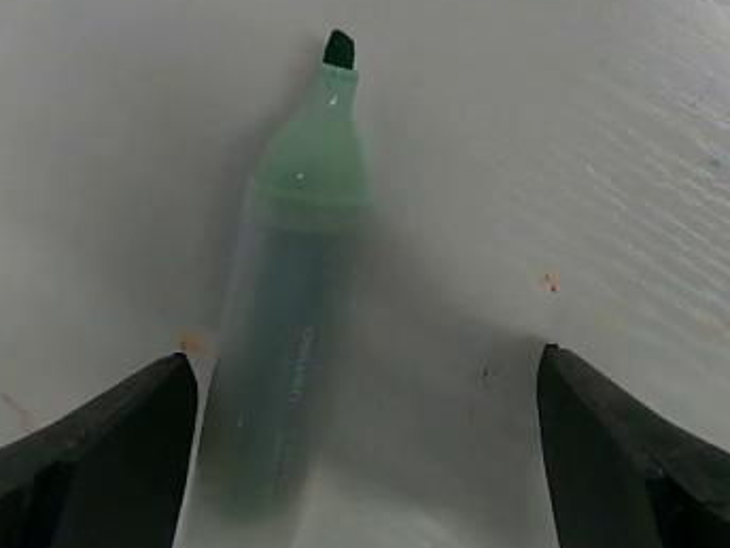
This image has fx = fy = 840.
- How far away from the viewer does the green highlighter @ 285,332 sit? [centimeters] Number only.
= 15.1
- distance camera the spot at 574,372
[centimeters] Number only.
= 13.0
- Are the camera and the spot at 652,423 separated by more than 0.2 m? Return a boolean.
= false
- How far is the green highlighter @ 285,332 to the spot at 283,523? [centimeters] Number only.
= 3.9
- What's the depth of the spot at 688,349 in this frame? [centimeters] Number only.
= 14.4
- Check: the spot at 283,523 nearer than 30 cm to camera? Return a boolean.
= true
